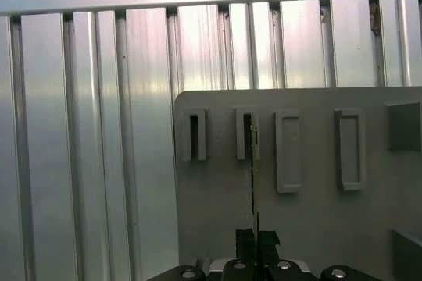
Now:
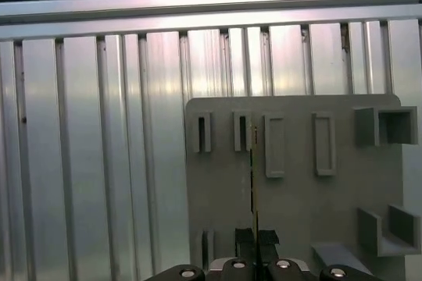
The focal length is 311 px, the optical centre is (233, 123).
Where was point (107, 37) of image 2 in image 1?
[76, 14]
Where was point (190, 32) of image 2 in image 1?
[180, 8]
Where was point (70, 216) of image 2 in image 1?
[29, 241]
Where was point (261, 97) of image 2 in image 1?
[270, 91]
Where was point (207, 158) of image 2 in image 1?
[202, 168]
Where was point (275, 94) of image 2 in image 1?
[288, 86]
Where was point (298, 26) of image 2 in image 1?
[316, 1]
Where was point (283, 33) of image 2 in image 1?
[297, 10]
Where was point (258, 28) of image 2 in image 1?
[266, 4]
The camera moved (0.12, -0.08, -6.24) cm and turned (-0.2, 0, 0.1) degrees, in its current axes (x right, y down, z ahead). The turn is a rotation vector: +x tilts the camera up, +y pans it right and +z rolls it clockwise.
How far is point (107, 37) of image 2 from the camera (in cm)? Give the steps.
Match in image 1: (76, 14)
Lens distortion: small
With the camera's turn undone = (76, 14) rotated by (0.2, 0, -0.1) degrees = (76, 13)
Disparity in x = 76 - 107 = -31 px
Pixels from centre = 76 - 233 = -157 px
Depth = (focal length * move right - pixels from centre * move ahead) / disparity = (311 * 0.12 - (-157) * (-6.24)) / (-31) = (37.32 - 979.68) / (-31) = -942.36 / (-31) = 30.4 cm
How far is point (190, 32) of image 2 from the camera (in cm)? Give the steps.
Match in image 1: (180, 8)
Lens distortion: small
With the camera's turn undone = (180, 8) rotated by (0.2, 0, -0.1) degrees = (180, 7)
Disparity in y = 7 - 32 = -25 px
Pixels from centre = 7 - 123 = -116 px
Depth = (focal length * move down - pixels from centre * move ahead) / disparity = (311 * (-0.08) - (-116) * (-6.24)) / (-25) = (-24.88 - 723.84) / (-25) = -748.72 / (-25) = 29.9 cm
